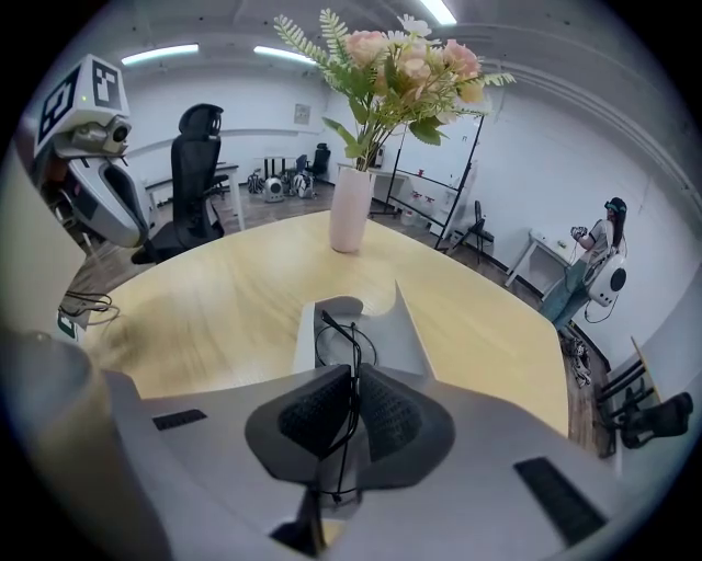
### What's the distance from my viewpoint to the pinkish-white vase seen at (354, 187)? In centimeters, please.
21.2 cm

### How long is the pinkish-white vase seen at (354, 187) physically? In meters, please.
0.122 m

